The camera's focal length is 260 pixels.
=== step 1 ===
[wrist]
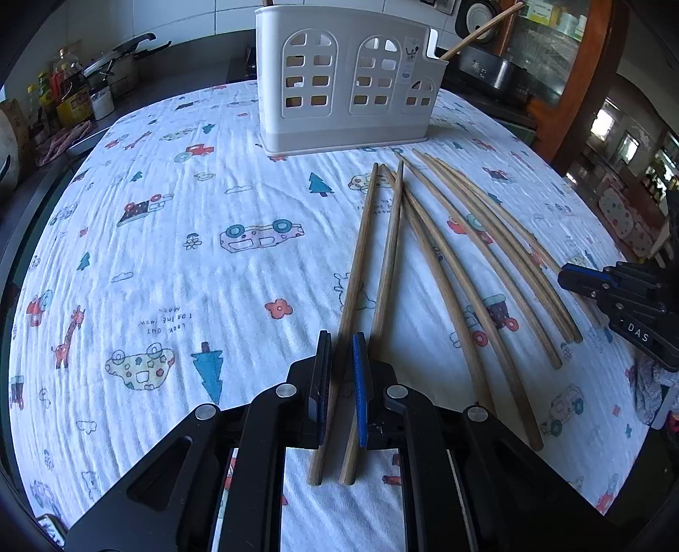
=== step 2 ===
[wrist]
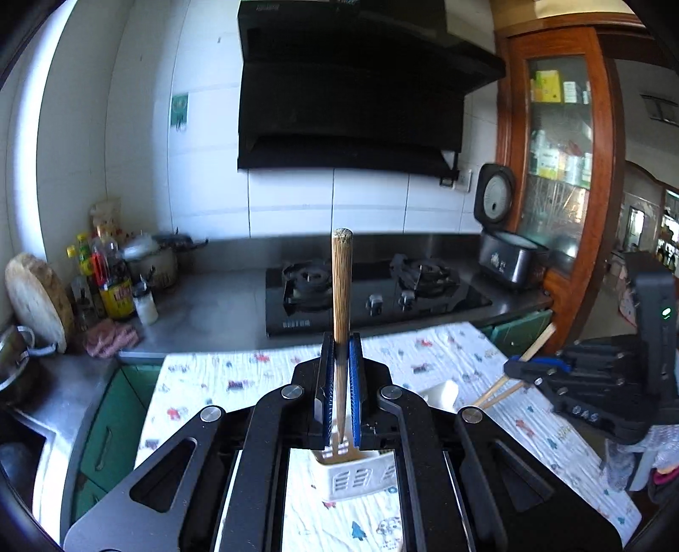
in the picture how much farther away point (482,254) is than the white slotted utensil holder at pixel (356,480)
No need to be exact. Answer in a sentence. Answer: The depth offset of point (482,254) relative to the white slotted utensil holder at pixel (356,480) is 769 mm.
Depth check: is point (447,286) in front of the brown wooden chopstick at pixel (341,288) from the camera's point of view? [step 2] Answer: no
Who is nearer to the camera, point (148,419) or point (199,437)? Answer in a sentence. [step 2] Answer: Of the two, point (148,419) and point (199,437), the one nearest the camera is point (199,437).
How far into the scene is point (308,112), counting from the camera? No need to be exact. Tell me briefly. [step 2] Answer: Looking through the camera, point (308,112) is about 764 mm away.
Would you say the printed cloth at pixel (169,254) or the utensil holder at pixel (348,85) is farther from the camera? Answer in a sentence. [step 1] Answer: In terms of distance to the camera, between the printed cloth at pixel (169,254) and the utensil holder at pixel (348,85) the larger belongs to the utensil holder.
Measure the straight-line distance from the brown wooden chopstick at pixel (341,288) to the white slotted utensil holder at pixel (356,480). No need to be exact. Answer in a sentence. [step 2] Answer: From the brown wooden chopstick at pixel (341,288) to the white slotted utensil holder at pixel (356,480) it is 269 mm.
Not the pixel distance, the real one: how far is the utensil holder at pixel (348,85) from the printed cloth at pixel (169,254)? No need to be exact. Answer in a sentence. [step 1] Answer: The actual distance between the utensil holder at pixel (348,85) and the printed cloth at pixel (169,254) is close to 198 mm.
